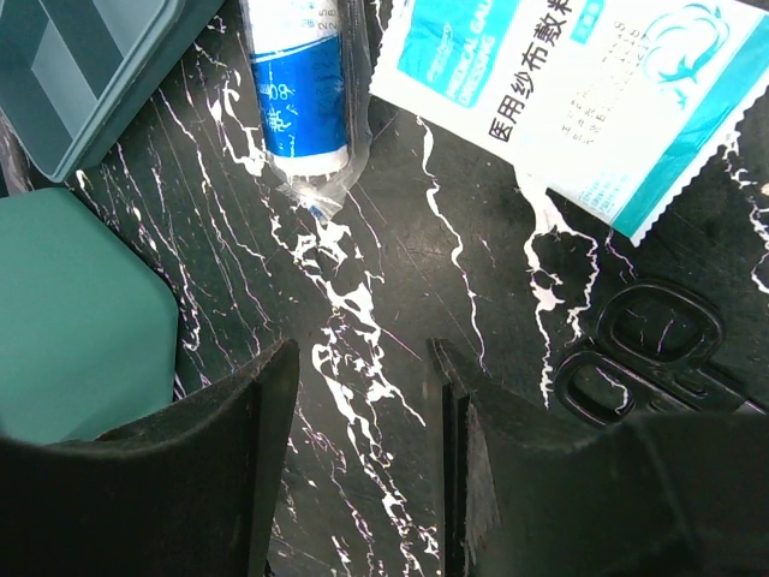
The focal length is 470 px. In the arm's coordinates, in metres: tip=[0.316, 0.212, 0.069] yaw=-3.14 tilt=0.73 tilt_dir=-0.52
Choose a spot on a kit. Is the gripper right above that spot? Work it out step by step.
Kit: at (72, 313)
Where the gripper would land: (445, 279)
Offset right in the picture ≈ -0.211 m
Offset up in the picture ≈ -0.067 m
Picture right, in the arm's axes = (cos(yaw), sin(yaw)) = (cos(-3.14), sin(-3.14)) = (-1.000, -0.002)
Picture up, in the arm's axes = (-sin(yaw), cos(yaw)) = (0.002, -1.000)
Move = offset right × picture right + offset up × picture up = -0.211 × (-1.000, -0.002) + (-0.067) × (0.002, -1.000) = (0.211, 0.067) m
New position = tip + move = (0.316, 0.212) + (0.211, 0.067) = (0.527, 0.279) m
Length of the move = √(0.211² + 0.067²) = 0.221 m
Lined up (within 0.02 m)? 0.221 ≥ 0.02, so no
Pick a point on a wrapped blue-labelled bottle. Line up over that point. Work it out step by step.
Wrapped blue-labelled bottle: at (298, 90)
Where the gripper would land: (445, 279)
Offset right in the picture ≈ -0.046 m
Offset up in the picture ≈ 0.069 m
Picture right, in the arm's axes = (cos(yaw), sin(yaw)) = (cos(-3.14), sin(-3.14)) = (-1.000, -0.002)
Picture up, in the arm's axes = (-sin(yaw), cos(yaw)) = (0.002, -1.000)
Move = offset right × picture right + offset up × picture up = -0.046 × (-1.000, -0.002) + 0.069 × (0.002, -1.000) = (0.046, -0.069) m
New position = tip + move = (0.316, 0.212) + (0.046, -0.069) = (0.362, 0.143) m
Length of the move = √(0.046² + (-0.069)²) = 0.083 m
Lined up before the move (within 0.02 m)? 0.083 ≥ 0.02, so no
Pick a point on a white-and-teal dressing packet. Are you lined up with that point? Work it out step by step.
White-and-teal dressing packet: at (577, 96)
Where the gripper would land: (445, 279)
Offset right in the picture ≈ 0.036 m
Offset up in the picture ≈ 0.073 m
Picture right, in the arm's axes = (cos(yaw), sin(yaw)) = (cos(-3.14), sin(-3.14)) = (-1.000, -0.002)
Picture up, in the arm's axes = (-sin(yaw), cos(yaw)) = (0.002, -1.000)
Move = offset right × picture right + offset up × picture up = 0.036 × (-1.000, -0.002) + 0.073 × (0.002, -1.000) = (-0.036, -0.073) m
New position = tip + move = (0.316, 0.212) + (-0.036, -0.073) = (0.280, 0.139) m
Length of the move = √((-0.036)² + (-0.073)²) = 0.081 m
Lined up (within 0.02 m)? 0.081 ≥ 0.02, so no
